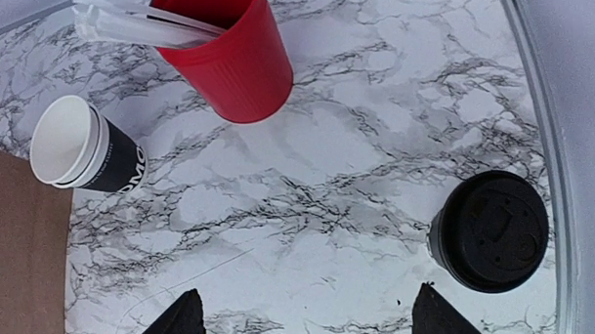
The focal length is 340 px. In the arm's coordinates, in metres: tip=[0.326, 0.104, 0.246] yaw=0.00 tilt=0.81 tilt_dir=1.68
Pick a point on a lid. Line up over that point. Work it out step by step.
Lid: at (493, 220)
Spot straight below the gripper: (335, 272)
Offset right in the picture: about 0.114 m
Offset up in the picture: about 0.032 m
Picture right, in the arm's axes = (cos(yaw), sin(yaw)) = (cos(0.00), sin(0.00)) = (1.000, 0.000)
Picture up, in the arm's axes = (-sin(yaw), cos(yaw)) = (0.000, 1.000)
Move = offset right * picture right + offset up * picture up = 0.114 * (1.000, 0.000) + 0.032 * (0.000, 1.000) = (0.114, 0.032) m
Target = tip + move = (0.326, 0.104) + (0.114, 0.032) = (0.440, 0.136) m
Length of the move = sqrt(0.114^2 + 0.032^2) = 0.118 m
Already lined up (within 0.02 m)? 0.118 >= 0.02, so no
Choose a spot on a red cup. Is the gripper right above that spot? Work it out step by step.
Red cup: at (241, 72)
Spot straight below the gripper: (335, 272)
Offset right in the picture: about -0.069 m
Offset up in the picture: about 0.167 m
Picture right, in the arm's axes = (cos(yaw), sin(yaw)) = (cos(0.00), sin(0.00)) = (1.000, 0.000)
Picture up, in the arm's axes = (-sin(yaw), cos(yaw)) = (0.000, 1.000)
Move = offset right * picture right + offset up * picture up = -0.069 * (1.000, 0.000) + 0.167 * (0.000, 1.000) = (-0.069, 0.167) m
Target = tip + move = (0.326, 0.104) + (-0.069, 0.167) = (0.257, 0.271) m
Length of the move = sqrt((-0.069)^2 + 0.167^2) = 0.181 m
Lined up (within 0.02 m)? 0.181 >= 0.02, so no
